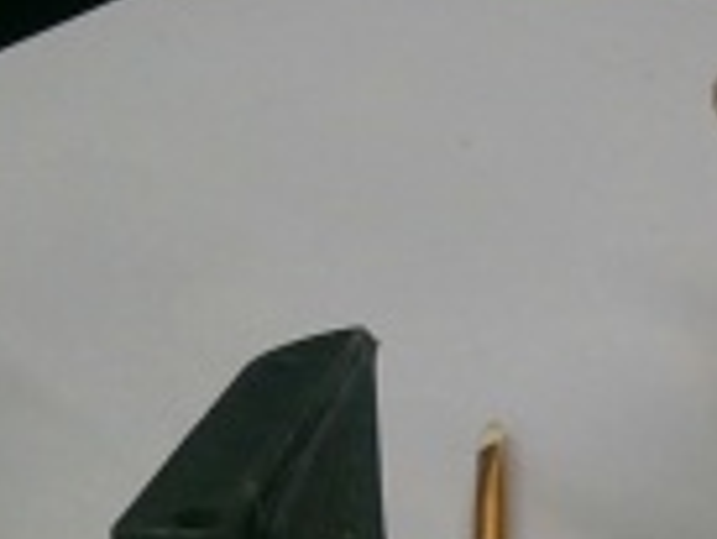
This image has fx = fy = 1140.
the spot at pixel (x=499, y=473) depth = 256 millimetres.
the spot at pixel (x=494, y=91) depth = 418 millimetres.
the spot at pixel (x=264, y=217) depth = 378 millimetres.
the spot at pixel (x=677, y=196) depth = 342 millimetres.
the spot at pixel (x=279, y=295) depth = 342 millimetres.
the spot at pixel (x=447, y=311) depth = 319 millimetres.
3D distance between the spot at pixel (x=264, y=217) and the spot at pixel (x=494, y=91) = 100 millimetres.
the spot at pixel (x=122, y=222) → the spot at pixel (x=447, y=311) length = 125 millimetres.
